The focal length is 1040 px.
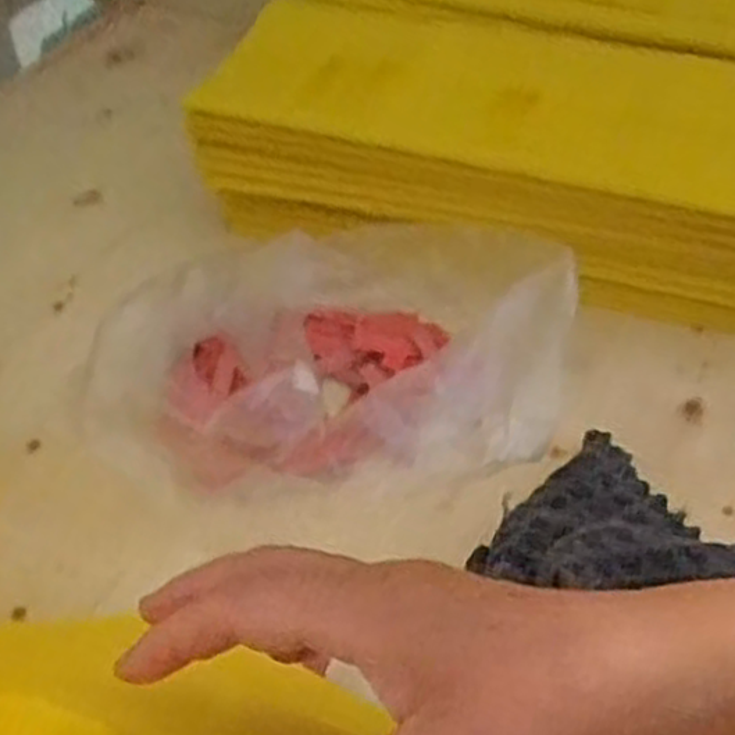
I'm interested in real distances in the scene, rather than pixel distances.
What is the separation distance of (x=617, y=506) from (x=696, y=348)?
0.131 meters

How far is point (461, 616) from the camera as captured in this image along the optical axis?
0.872ft

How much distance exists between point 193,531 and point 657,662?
250 millimetres

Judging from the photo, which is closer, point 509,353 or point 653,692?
point 653,692

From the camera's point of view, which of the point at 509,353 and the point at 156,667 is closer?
the point at 156,667

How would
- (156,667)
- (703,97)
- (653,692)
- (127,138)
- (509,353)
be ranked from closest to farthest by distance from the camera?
(653,692) → (156,667) → (509,353) → (703,97) → (127,138)

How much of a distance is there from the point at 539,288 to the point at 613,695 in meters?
0.248

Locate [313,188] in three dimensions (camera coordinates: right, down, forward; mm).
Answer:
(-29, -100, 591)

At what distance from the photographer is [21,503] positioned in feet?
1.648

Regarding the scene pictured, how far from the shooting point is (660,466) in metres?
0.481

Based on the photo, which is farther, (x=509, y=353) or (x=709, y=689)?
(x=509, y=353)

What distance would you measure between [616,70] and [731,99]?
0.067 m

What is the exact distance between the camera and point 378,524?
46.3 centimetres

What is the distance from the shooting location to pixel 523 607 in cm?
26.9

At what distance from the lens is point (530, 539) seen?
1.391ft

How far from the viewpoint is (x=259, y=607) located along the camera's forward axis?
0.933 feet

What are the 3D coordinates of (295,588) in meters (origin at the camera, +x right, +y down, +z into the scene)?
(-0.020, 0.061, 0.288)

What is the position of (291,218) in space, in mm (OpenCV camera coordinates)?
(-44, -86, 615)

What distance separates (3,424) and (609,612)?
35.7 centimetres

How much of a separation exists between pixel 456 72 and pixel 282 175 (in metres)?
0.116

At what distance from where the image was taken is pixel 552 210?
0.541 meters

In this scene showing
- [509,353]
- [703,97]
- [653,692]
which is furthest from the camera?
[703,97]

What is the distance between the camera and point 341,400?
0.532 metres
